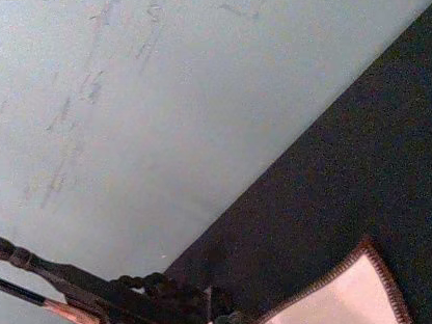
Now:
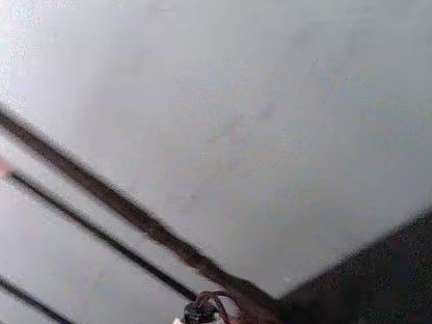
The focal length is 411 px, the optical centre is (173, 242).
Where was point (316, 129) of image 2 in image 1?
[144, 103]
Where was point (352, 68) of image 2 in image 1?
[160, 38]
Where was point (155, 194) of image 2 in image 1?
[11, 190]
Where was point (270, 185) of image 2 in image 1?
[119, 165]
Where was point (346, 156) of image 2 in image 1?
[180, 126]
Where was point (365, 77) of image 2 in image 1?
[174, 46]
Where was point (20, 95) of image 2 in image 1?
out of view
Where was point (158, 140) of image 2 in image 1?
out of view
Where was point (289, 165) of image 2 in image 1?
[130, 143]
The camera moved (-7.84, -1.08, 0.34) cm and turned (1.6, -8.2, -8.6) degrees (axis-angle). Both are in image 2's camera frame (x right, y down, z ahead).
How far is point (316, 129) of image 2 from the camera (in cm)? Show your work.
Match in image 1: (144, 103)
Lens distortion: small
With the camera's turn undone = (144, 103) rotated by (-1.6, 8.2, 8.6) degrees = (223, 117)
Parallax in x = 223 - 316 = -93 px
Pixels from centre = 223 - 173 = 50 px
Depth = (focal length * move right - pixels from centre * move ahead) / parallax = (411 * (-7.84) - 50 * 0.34) / (-93) = (-3222.24 - 17) / (-93) = -3239.24 / (-93) = 34.8 cm
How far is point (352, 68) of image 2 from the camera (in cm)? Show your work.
Match in image 1: (160, 38)
Lens distortion: small
With the camera's turn undone = (160, 38) rotated by (-1.6, 8.2, 8.6) degrees = (248, 55)
Parallax in x = 248 - 352 = -104 px
Pixels from centre = 248 - 173 = 75 px
Depth = (focal length * move right - pixels from centre * move ahead) / parallax = (411 * (-7.84) - 75 * 0.34) / (-104) = (-3222.24 - 25.5) / (-104) = -3247.74 / (-104) = 31.2 cm
